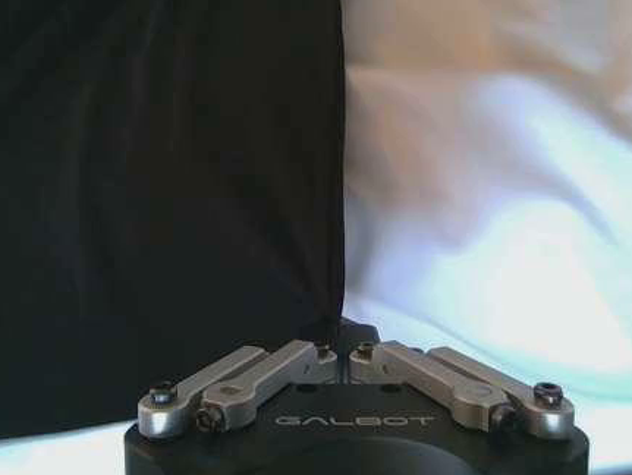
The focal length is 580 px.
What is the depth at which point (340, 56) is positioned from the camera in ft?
0.991

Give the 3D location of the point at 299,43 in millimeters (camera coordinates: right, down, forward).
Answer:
(-9, -110, 316)

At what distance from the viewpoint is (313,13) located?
1.060ft

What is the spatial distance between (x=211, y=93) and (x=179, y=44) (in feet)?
0.146

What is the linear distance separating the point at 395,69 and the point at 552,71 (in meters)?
0.074

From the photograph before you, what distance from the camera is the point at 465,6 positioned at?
28.9cm

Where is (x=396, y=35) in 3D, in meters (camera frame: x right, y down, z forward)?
(0.043, -0.107, 0.297)

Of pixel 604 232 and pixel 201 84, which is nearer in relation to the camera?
pixel 604 232

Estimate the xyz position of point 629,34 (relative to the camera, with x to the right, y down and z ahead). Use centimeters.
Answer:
(13.6, -8.8, 24.4)

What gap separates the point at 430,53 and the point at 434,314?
12.8 centimetres

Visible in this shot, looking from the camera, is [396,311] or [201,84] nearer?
[396,311]

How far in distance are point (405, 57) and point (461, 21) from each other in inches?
1.33

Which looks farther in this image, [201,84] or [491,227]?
[201,84]

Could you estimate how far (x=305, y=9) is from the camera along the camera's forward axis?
32.6cm

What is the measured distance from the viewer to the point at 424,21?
0.295 meters

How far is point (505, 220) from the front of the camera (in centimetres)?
25.1

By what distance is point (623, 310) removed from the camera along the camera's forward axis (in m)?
0.259

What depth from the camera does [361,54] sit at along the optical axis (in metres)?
0.300

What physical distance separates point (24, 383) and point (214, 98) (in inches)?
7.20

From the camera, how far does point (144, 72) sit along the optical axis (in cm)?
32.9

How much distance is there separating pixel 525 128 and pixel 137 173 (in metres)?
0.197
